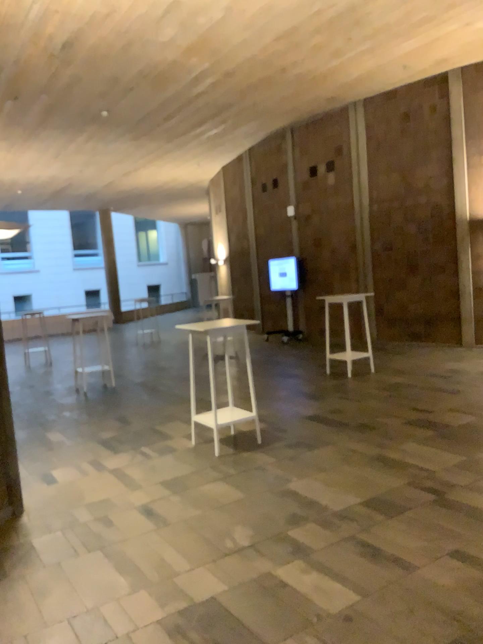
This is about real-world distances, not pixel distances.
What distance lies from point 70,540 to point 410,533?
6.92ft

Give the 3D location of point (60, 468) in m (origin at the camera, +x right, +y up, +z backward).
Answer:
(-1.60, -1.36, -4.80)

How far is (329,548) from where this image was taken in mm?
3090

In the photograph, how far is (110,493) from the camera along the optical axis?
164 inches

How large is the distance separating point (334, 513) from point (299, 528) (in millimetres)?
297

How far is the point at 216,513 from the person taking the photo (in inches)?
144

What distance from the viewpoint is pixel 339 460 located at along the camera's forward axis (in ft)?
14.6

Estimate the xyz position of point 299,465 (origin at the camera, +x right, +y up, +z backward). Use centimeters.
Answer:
(48, -122, -441)

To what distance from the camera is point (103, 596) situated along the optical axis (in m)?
2.83

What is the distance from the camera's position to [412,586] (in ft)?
8.77

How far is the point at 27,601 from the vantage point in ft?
9.32

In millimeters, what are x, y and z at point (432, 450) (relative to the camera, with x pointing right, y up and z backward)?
(1604, -1129, -4520)

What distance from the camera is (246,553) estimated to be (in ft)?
10.2

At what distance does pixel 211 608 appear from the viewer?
2.63 meters
